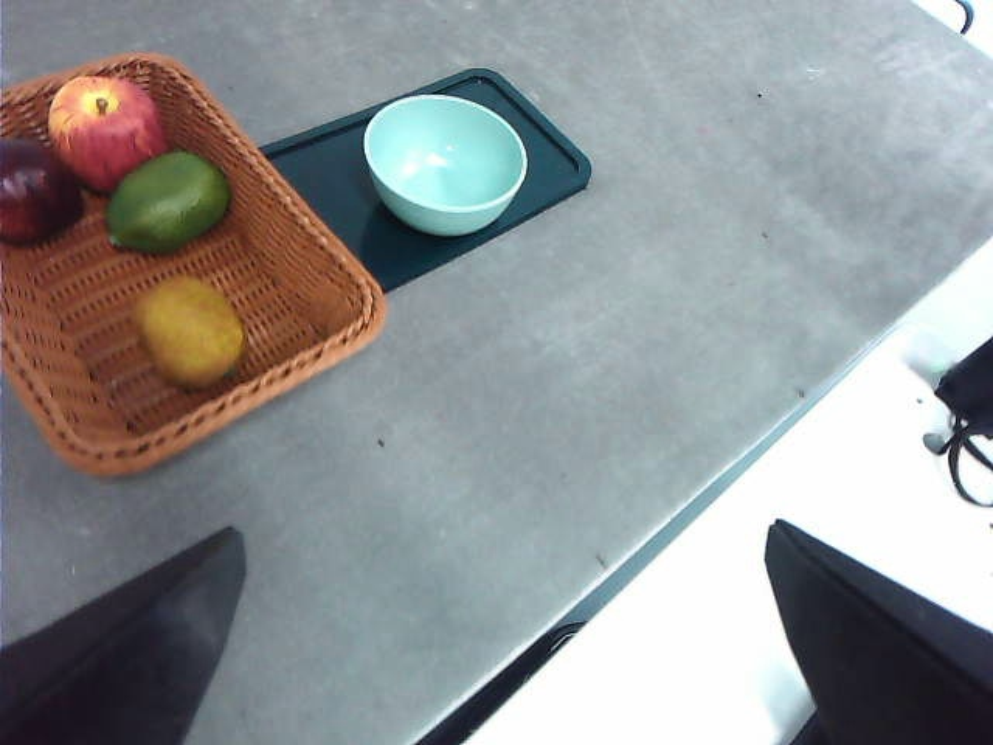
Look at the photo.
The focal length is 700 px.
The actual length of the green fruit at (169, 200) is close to 3.2 inches.
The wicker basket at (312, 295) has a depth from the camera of 18.3 inches.
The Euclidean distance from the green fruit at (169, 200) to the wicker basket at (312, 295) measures 4.1 inches.
